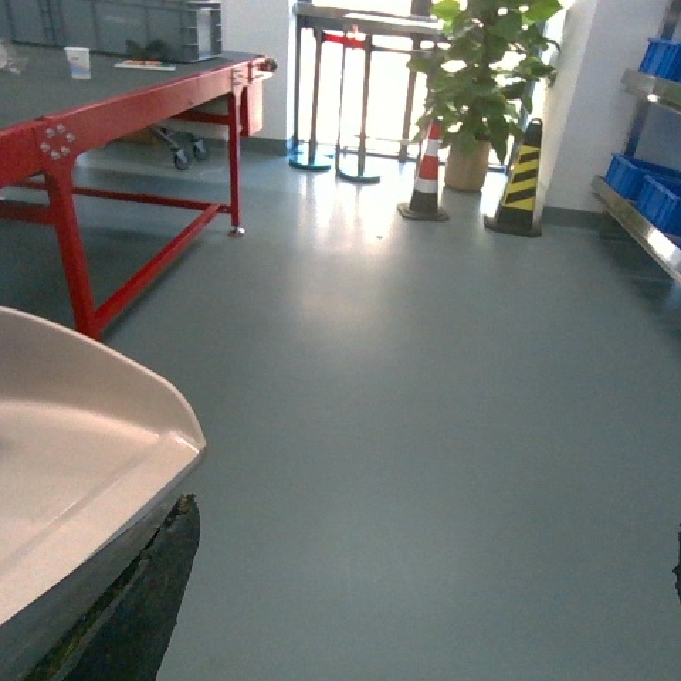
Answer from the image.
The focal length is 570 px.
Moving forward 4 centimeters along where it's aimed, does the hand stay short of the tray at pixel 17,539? Yes.
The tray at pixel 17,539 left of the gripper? Yes.
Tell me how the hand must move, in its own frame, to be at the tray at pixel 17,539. Left 16.3 centimeters; down 11.8 centimeters; forward 8.8 centimeters.
